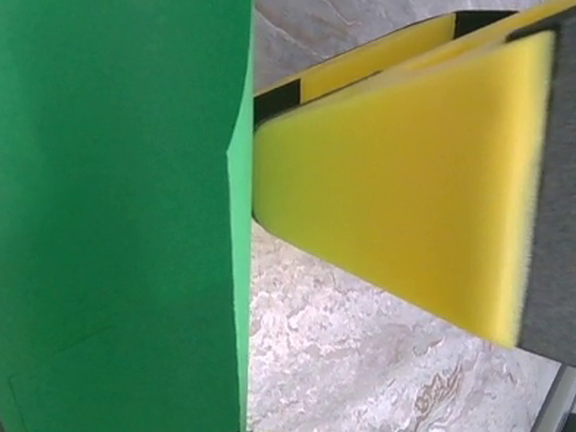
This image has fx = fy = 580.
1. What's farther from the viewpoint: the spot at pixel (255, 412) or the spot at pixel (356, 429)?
spot at pixel (356, 429)
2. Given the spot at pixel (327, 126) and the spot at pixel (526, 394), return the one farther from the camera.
spot at pixel (526, 394)
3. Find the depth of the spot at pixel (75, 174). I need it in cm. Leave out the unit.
9.1
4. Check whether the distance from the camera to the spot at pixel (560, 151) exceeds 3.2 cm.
yes
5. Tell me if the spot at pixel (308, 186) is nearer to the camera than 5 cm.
no
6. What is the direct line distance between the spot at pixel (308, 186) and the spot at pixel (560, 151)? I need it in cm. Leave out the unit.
3.0
